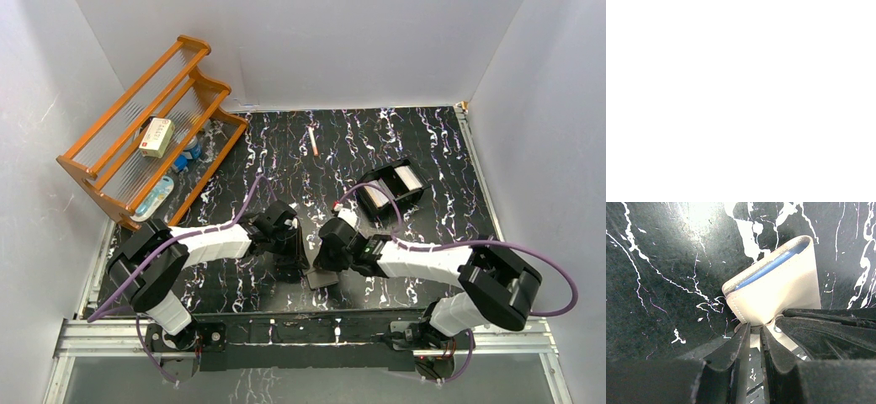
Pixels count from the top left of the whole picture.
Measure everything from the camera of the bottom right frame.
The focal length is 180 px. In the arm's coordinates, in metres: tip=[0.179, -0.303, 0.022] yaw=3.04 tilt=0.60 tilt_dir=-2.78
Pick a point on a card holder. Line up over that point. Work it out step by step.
Card holder: pixel (779, 286)
Going straight down, the gripper lands at: (753, 326)
Offset right in the image ≈ 0.017 m
Offset up in the image ≈ 0.036 m
Image right, in the arm's axes = (cos(yaw), sin(yaw)) = (cos(3.04), sin(3.04)) = (-0.995, 0.101)
Image up, in the arm's axes = (-sin(yaw), cos(yaw)) = (-0.101, -0.995)
Move = offset right * image right + offset up * image up = 0.017 * (-0.995, 0.101) + 0.036 * (-0.101, -0.995) = (-0.021, -0.034) m
Goal = tip + move = (0.179, -0.303) + (-0.021, -0.034) = (0.158, -0.337) m
Length of the move = sqrt((-0.021)^2 + (-0.034)^2) = 0.040 m
Lined up already (within 0.02 m)? 0.040 >= 0.02, so no
